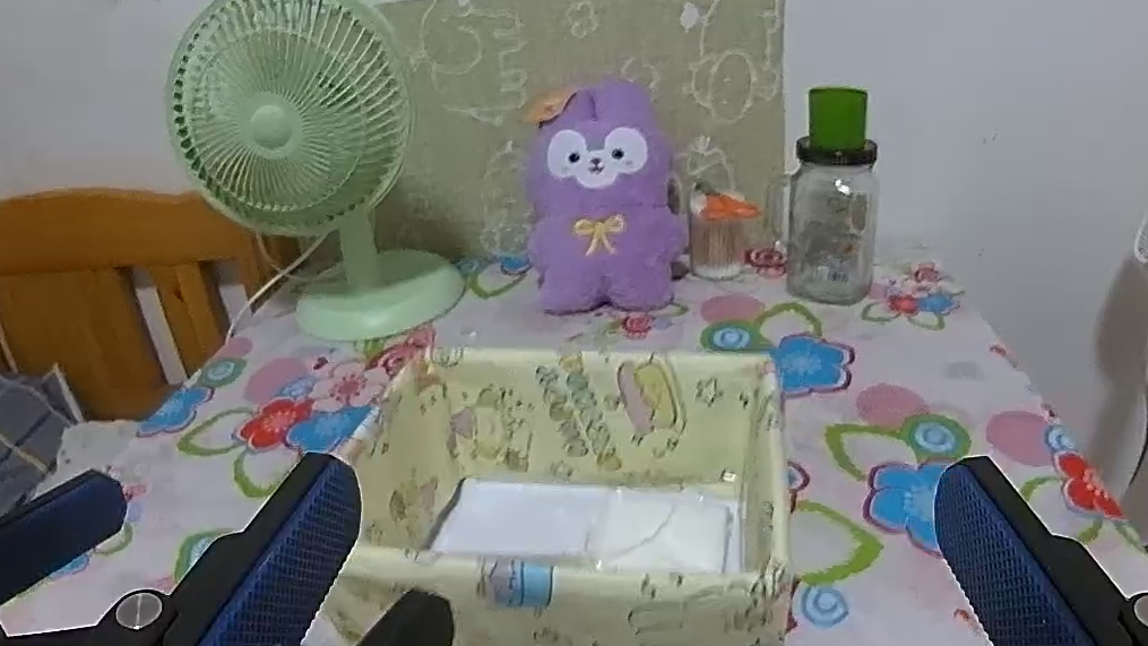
### Can you tell whether the purple plush is broader than 0.05 metres? Answer yes or no.
Yes.

### Hey, which is nearer the camera, the purple plush or the box at pixel column 661, row 644?
The box.

### Next, the distance between the purple plush at pixel column 610, row 235 and the box at pixel column 661, row 644.
Approx. 0.406 metres.

